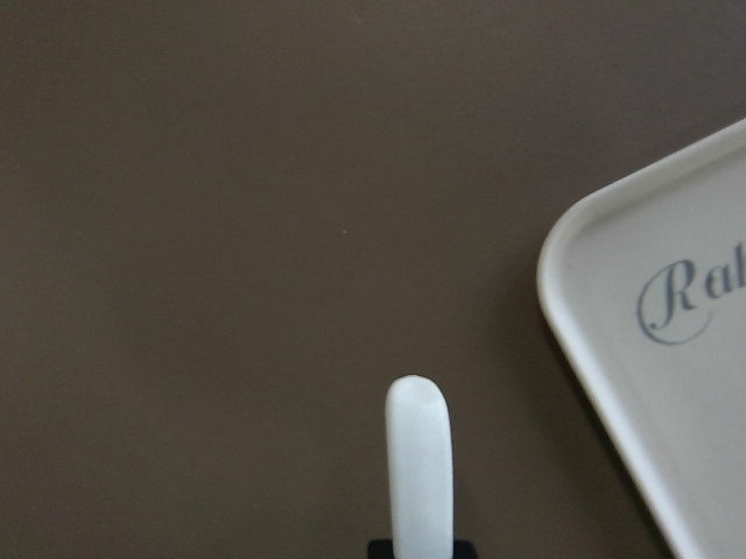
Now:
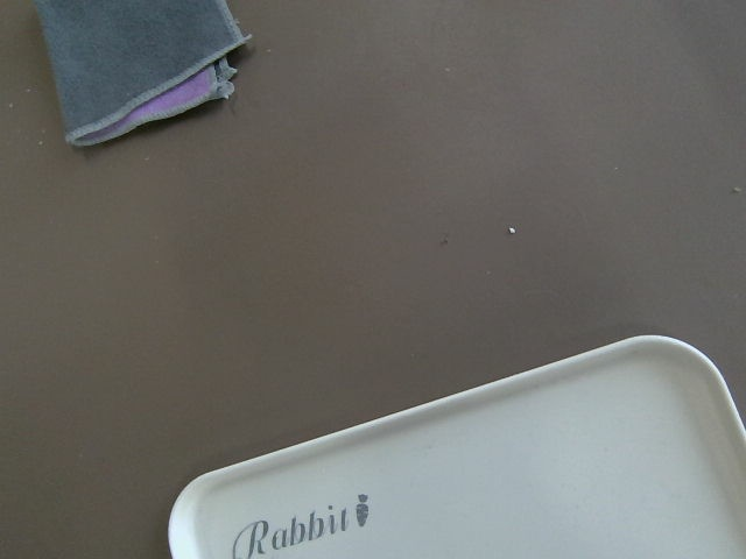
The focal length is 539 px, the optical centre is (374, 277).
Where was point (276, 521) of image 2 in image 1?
[707, 256]
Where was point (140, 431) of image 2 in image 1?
[439, 174]
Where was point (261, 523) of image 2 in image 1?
[681, 264]
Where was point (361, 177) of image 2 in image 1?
out of view
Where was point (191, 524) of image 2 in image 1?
[560, 288]
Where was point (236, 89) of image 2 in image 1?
out of view
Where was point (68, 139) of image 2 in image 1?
out of view
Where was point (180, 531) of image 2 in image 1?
[554, 294]
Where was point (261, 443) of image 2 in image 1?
[655, 146]
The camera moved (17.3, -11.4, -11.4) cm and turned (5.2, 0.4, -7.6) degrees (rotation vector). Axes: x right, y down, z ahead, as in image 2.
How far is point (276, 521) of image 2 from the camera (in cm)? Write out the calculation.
In image 1: (707, 256)
Lens distortion: small
Without the rotation = (707, 256) rotated by (-5.2, -0.4, 7.6) degrees = (700, 349)
Parallax in x = 700 - 276 = 424 px
Pixels from centre = 700 - 374 = 326 px
Depth = (focal length × move right - pixels from centre × move ahead) / parallax = (539 × 17.3 - 326 × (-11.4)) / 424 = (9324.7 - (-3716.4)) / 424 = 13041.1 / 424 = 30.8 cm
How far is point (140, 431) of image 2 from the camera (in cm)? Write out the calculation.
In image 1: (439, 174)
Lens distortion: small
Without the rotation = (439, 174) rotated by (-5.2, -0.4, 7.6) degrees = (444, 233)
Parallax in x = 444 - 140 = 304 px
Pixels from centre = 444 - 374 = 70 px
Depth = (focal length × move right - pixels from centre × move ahead) / parallax = (539 × 17.3 - 70 × (-11.4)) / 304 = (9324.7 - (-798)) / 304 = 10122.7 / 304 = 33.3 cm
